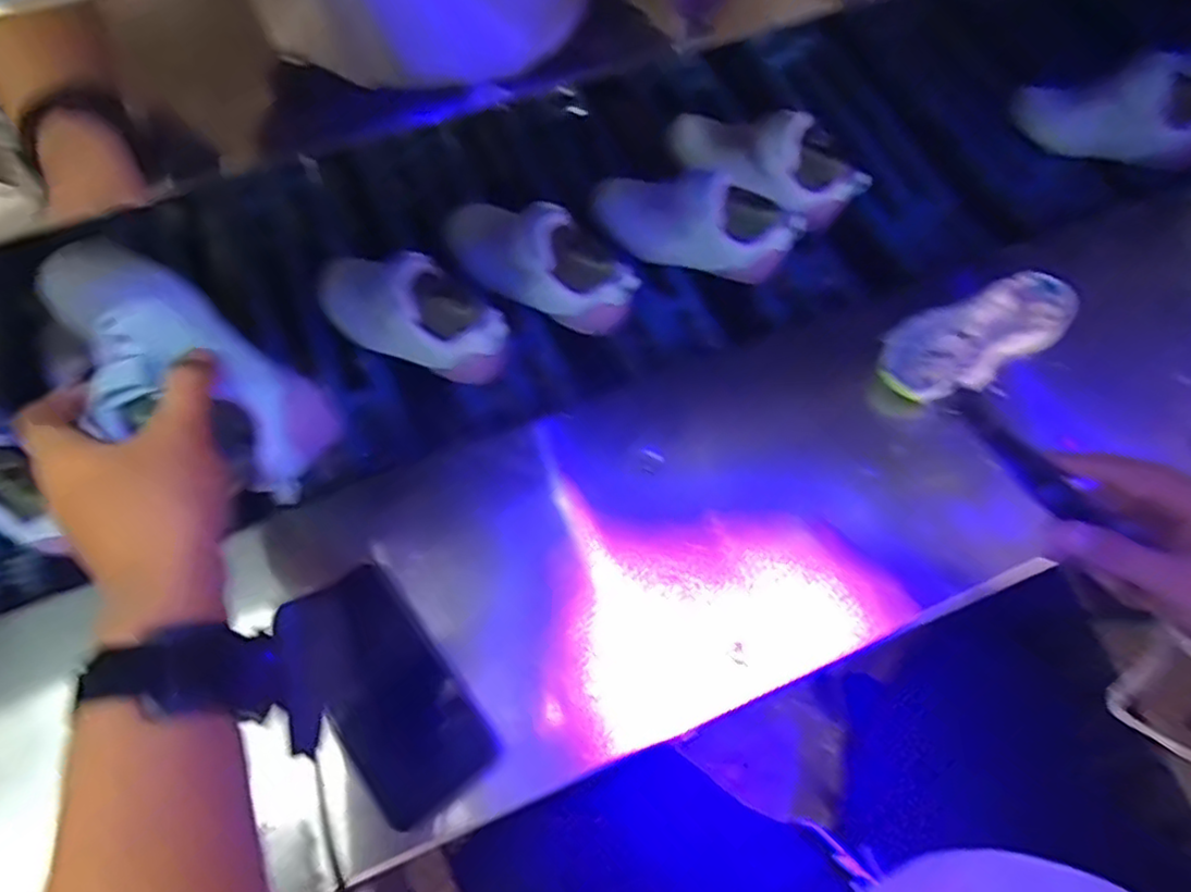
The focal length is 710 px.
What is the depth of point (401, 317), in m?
0.544
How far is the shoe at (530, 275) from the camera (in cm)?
60.5
